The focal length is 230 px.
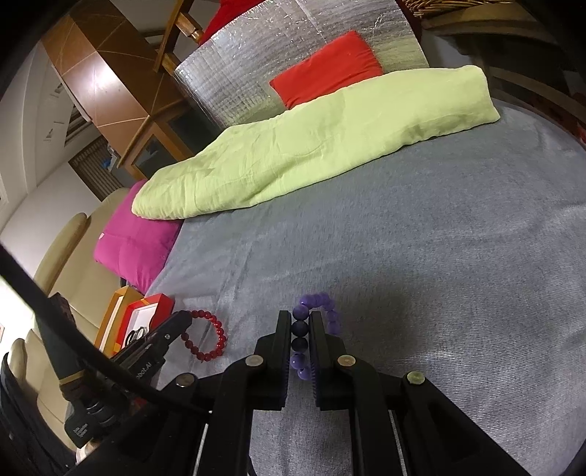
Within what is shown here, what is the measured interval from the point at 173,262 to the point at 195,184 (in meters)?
0.201

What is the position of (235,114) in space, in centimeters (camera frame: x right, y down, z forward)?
(-28.3, -66.9, 86.3)

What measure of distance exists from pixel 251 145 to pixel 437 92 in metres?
0.371

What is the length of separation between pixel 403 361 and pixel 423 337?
0.077 feet

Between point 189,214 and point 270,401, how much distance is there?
1.727 ft

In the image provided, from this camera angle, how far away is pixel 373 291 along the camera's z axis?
0.191m

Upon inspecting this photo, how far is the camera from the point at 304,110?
0.384 meters

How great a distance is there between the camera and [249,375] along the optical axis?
68 millimetres

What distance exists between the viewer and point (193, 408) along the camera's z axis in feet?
0.167

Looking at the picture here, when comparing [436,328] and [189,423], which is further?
[436,328]

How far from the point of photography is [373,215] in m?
0.250

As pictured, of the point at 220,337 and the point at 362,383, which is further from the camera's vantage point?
the point at 220,337

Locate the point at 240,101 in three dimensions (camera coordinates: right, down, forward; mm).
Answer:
(-252, -703, 808)

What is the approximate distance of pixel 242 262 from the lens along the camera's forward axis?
341 mm

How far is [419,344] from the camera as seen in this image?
14.0 centimetres

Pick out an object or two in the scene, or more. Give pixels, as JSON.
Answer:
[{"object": "purple bead bracelet", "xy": [300, 312]}]

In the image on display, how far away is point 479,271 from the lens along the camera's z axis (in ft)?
0.467

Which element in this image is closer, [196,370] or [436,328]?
[436,328]
